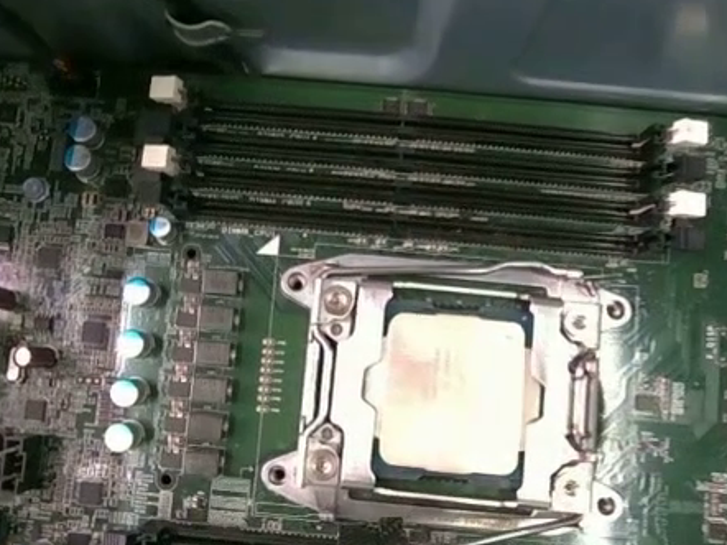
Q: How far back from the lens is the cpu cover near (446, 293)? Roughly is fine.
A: Around 19cm.
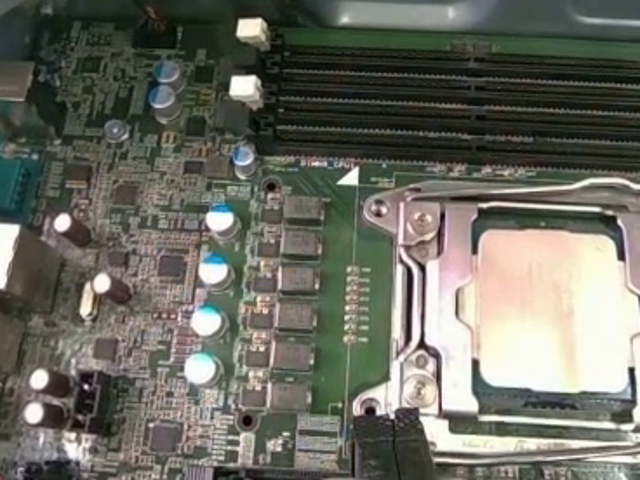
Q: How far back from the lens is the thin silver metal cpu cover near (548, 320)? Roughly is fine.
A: Around 18cm.
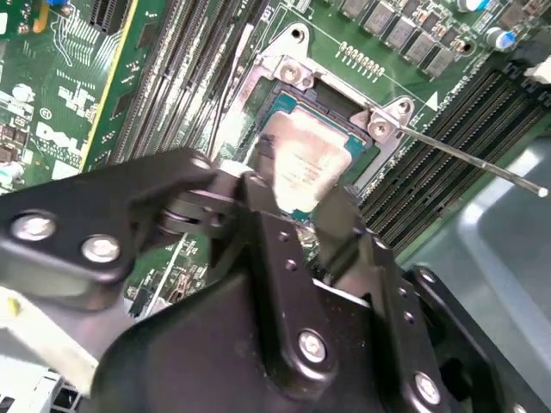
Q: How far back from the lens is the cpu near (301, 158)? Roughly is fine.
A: Around 16cm.
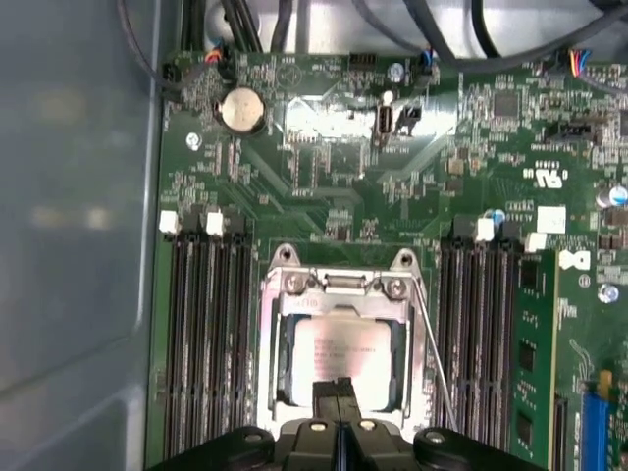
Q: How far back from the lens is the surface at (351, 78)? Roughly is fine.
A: Around 18cm.
